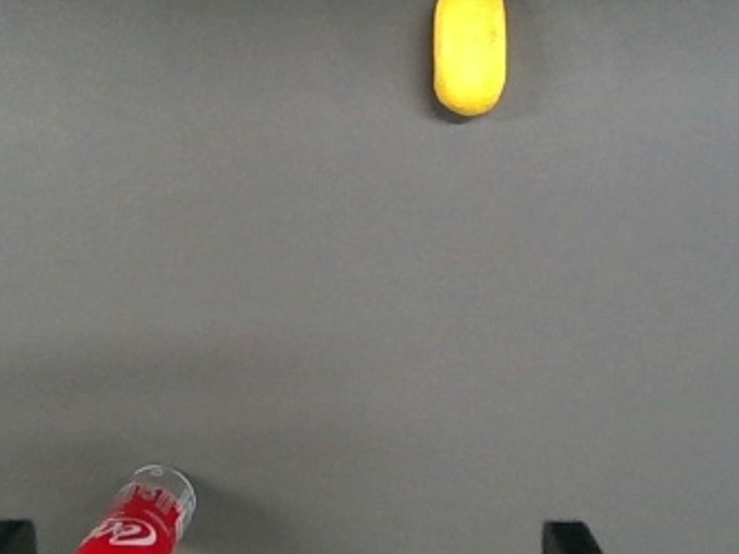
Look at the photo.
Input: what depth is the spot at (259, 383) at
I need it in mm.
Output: roughly 598 millimeters
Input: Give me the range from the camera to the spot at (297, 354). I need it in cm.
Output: roughly 59.4 centimeters
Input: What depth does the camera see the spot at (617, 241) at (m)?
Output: roughly 0.579 meters
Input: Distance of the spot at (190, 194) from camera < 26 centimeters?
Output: no
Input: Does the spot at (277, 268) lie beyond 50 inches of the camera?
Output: no
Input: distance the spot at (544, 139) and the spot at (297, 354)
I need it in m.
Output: roughly 0.215 meters
